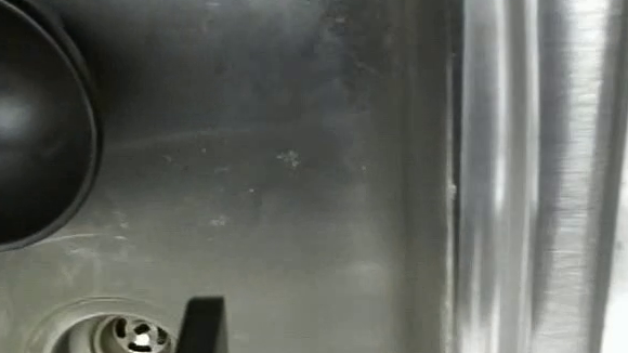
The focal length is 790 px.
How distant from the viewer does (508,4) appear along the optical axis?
239mm

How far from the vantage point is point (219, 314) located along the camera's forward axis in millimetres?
146

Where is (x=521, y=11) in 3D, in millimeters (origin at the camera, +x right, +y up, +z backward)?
(60, 48, -240)

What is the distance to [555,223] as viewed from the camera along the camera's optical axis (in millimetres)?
266

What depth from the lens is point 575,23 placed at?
0.24 metres

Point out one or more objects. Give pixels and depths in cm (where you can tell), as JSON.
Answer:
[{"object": "sink", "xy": [498, 179], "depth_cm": 26.1}, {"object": "basin", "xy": [261, 179]}]

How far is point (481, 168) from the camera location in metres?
0.26

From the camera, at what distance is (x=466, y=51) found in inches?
9.68

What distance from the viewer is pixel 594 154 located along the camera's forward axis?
10.11 inches

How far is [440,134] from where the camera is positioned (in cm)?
26.3

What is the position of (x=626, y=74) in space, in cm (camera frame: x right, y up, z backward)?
(9.5, 3.1, -24.8)

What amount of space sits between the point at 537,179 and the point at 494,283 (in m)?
0.04
